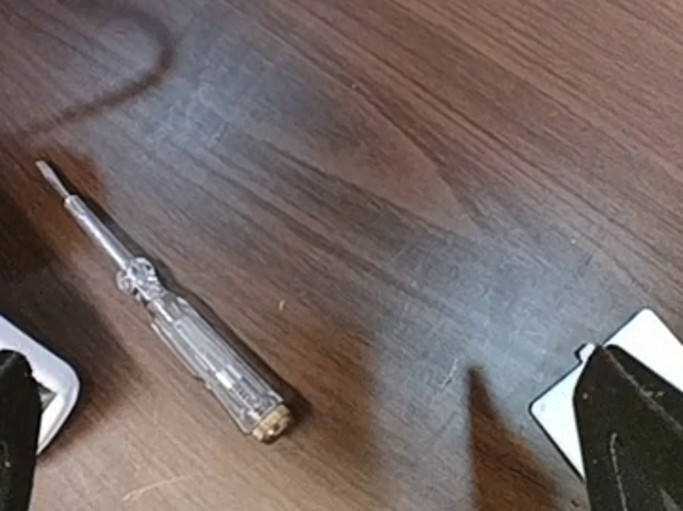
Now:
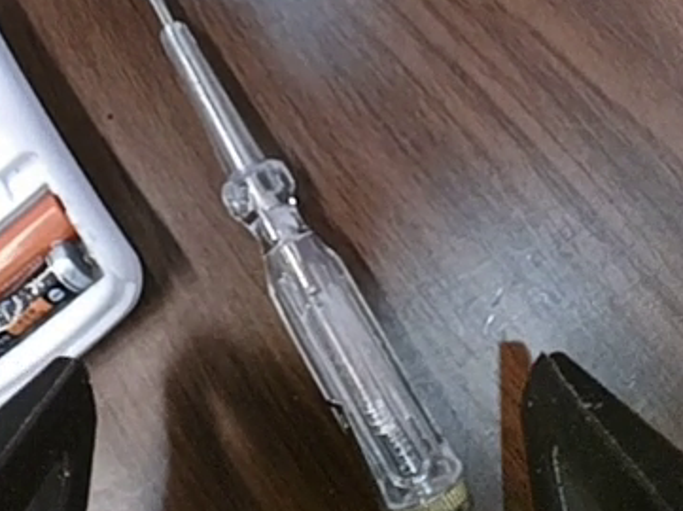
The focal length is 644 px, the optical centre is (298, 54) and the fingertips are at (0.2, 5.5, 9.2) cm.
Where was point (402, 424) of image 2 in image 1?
[238, 381]
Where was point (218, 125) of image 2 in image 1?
[106, 247]
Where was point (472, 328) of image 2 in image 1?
[271, 322]
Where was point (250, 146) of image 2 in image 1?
[125, 253]
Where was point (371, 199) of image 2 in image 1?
[199, 266]
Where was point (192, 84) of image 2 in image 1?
[89, 228]
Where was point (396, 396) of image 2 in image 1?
[232, 367]
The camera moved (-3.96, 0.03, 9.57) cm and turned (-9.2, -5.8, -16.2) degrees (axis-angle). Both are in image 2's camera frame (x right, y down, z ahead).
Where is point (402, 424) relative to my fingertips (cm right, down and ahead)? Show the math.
Same point in image 1: (238, 381)
Lens distortion: noticeable, but triangulation still works here
With the camera's turn undone = (238, 381) rotated by (9.2, 5.8, 16.2) degrees = (236, 240)
Shift in y = 240 − 424 = -184 px
Pixels from centre = 240 − 54 = 186 px
Depth = (focal length × move down − pixels from centre × move ahead) ÷ shift = (644 × 0.03 − 186 × 9.57) ÷ (-184) = (19.32 − 1780.02) ÷ (-184) = -1760.7 ÷ (-184) = 9.6 cm
Right of the camera ≈ 1.8 cm
Down from the camera ≈ 6.3 cm
Offset = (right, down, depth) − fingertips = (1.8, 6.3, 9.6) − (0.2, 5.5, 9.2) = (1.6, 0.8, 0.4) cm
Would closing now pinch that exact spot? yes
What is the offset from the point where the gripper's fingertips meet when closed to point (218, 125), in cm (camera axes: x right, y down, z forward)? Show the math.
Same point in image 1: (106, 247)
Lens distortion: too large to triangulate
Depth by eye ≈ 12.2 cm
Right of the camera = (x − centre x) × depth ÷ focal length = (218 − 298) × 12.2 ÷ 644 = -1.5 cm
Down from the camera = (y − centre y) × depth ÷ focal length = (125 − 54) × 12.2 ÷ 644 = 1.3 cm
Offset = (right, down, depth) − fingertips = (-1.5, 1.3, 12.2) − (0.2, 5.5, 9.2) = (-1.7, -4.2, 3.0) cm
Would closing now pinch that exact spot? no
